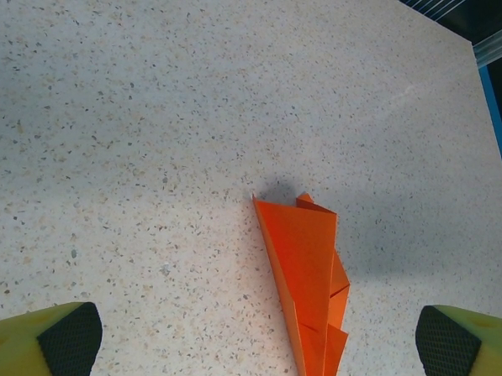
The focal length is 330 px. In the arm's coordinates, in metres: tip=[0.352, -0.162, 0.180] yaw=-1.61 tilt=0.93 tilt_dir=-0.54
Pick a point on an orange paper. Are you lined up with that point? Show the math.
Orange paper: at (312, 281)
Going straight down, the gripper lands at: (130, 309)
Offset right in the picture: about 0.130 m
Offset up in the picture: about 0.022 m
Picture right, in the arm's axes = (cos(yaw), sin(yaw)) = (cos(-1.61), sin(-1.61)) = (-0.039, -0.999)
Picture up, in the arm's axes = (-sin(yaw), cos(yaw)) = (0.999, -0.039)
Move = offset right * picture right + offset up * picture up = 0.130 * (-0.039, -0.999) + 0.022 * (0.999, -0.039) = (0.017, -0.131) m
New position = tip + move = (0.352, -0.162) + (0.017, -0.131) = (0.369, -0.293) m
Distance to move = sqrt(0.017^2 + (-0.131)^2) = 0.132 m
Lined up (within 0.02 m)? 0.132 >= 0.02, so no
